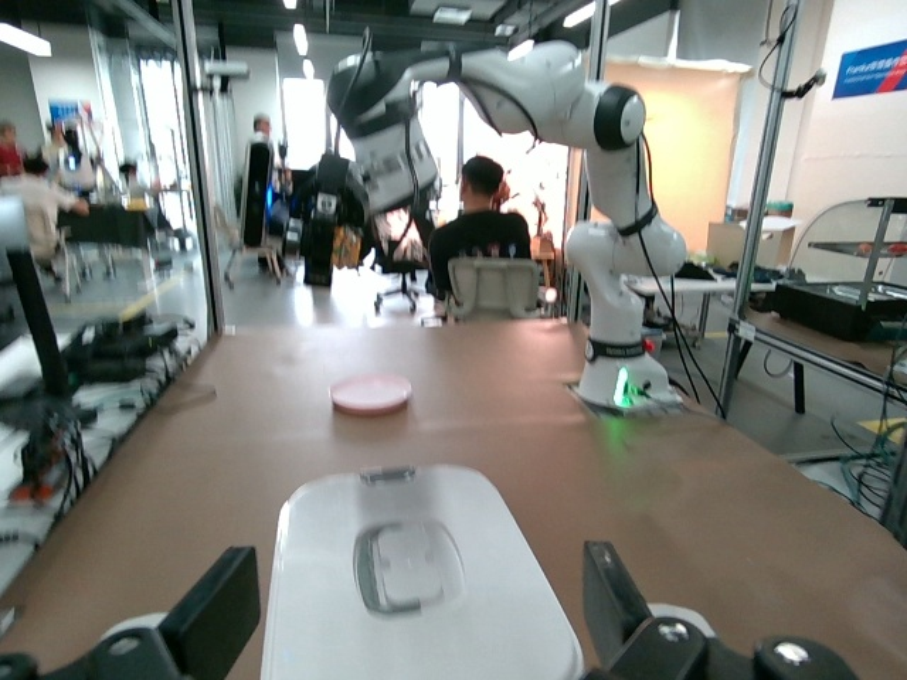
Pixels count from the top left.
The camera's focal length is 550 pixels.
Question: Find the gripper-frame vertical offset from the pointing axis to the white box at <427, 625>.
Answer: down: 0.189 m

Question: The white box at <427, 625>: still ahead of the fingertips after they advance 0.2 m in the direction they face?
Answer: yes

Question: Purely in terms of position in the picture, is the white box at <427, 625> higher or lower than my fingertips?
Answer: lower

